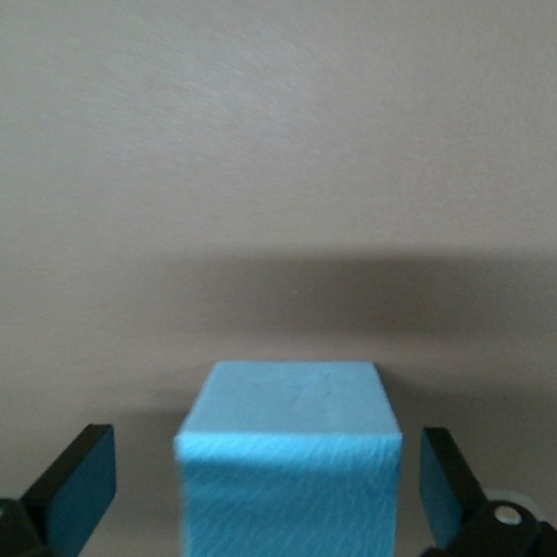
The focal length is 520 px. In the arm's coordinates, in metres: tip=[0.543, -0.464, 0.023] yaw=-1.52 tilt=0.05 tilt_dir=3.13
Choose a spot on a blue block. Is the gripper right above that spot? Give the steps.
Blue block: pixel (287, 457)
Where the gripper would land: (269, 437)
Gap right in the image ≈ 0.008 m
Gap up in the image ≈ 0.012 m (measured in the arm's xy plane; from this camera angle, the point appears below the landing spot)
Image right, in the arm's axes = (cos(yaw), sin(yaw)) = (cos(-1.52), sin(-1.52)) = (0.051, -0.999)
Image up, in the arm's axes = (-sin(yaw), cos(yaw)) = (0.999, 0.051)
Move = gap right × image right + gap up × image up = 0.008 × (0.051, -0.999) + 0.012 × (0.999, 0.051) = (0.012, -0.007) m
New position = tip + move = (0.543, -0.464) + (0.012, -0.007) = (0.555, -0.471) m
Distance to move = √(0.012² + (-0.007)²) = 0.014 m
Lined up (within 0.02 m)? 0.014 < 0.02, so yes
